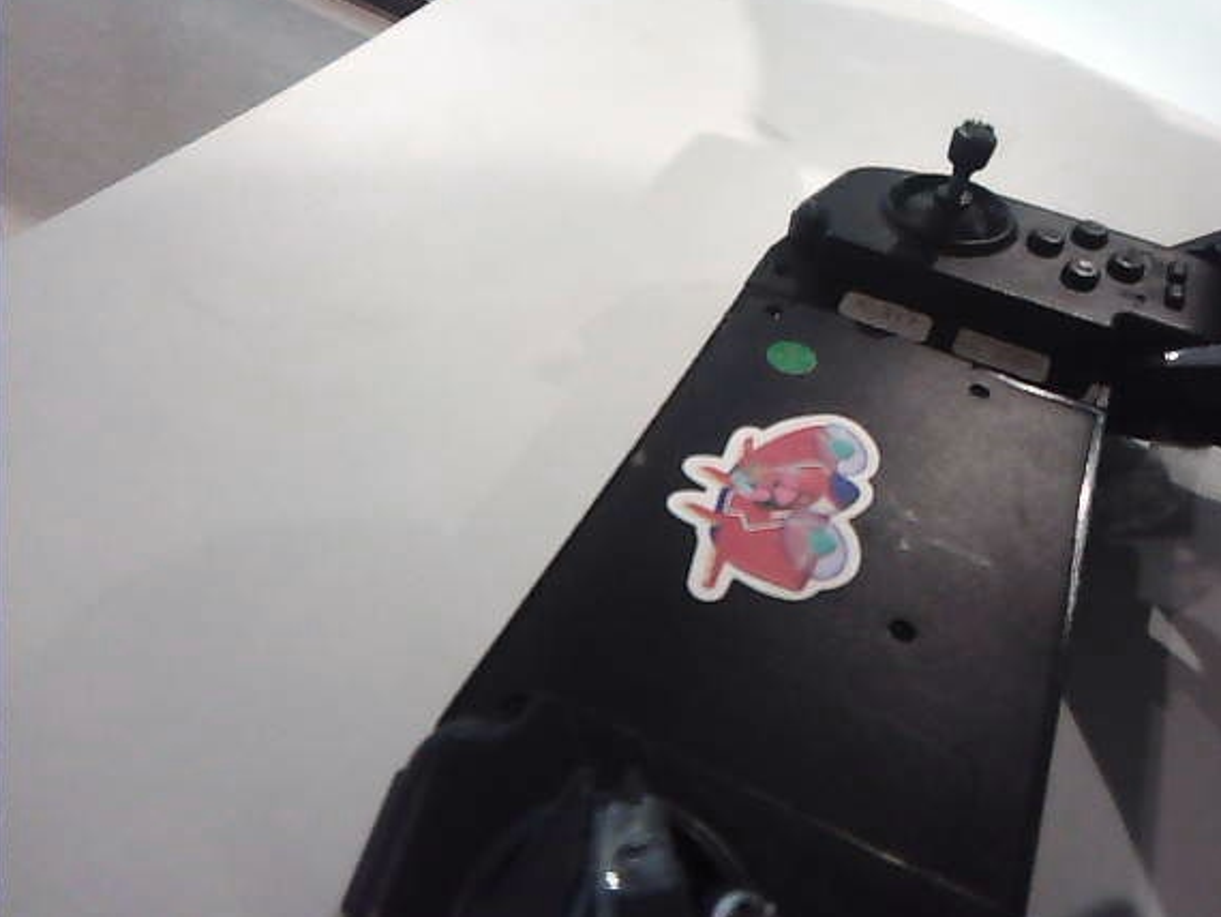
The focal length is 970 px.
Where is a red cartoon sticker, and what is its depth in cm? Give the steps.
Position in the image: (789, 485)
Edges: (669, 507), (866, 507)
Size in pixels = 866 - 669 = 197 px
Real size ~ 3.5 cm
Depth = focal length * real size / size in pixels = 970 * 3.5 / 197 = 17.2 cm
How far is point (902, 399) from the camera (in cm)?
19.2
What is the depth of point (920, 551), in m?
0.165
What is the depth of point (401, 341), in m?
0.208
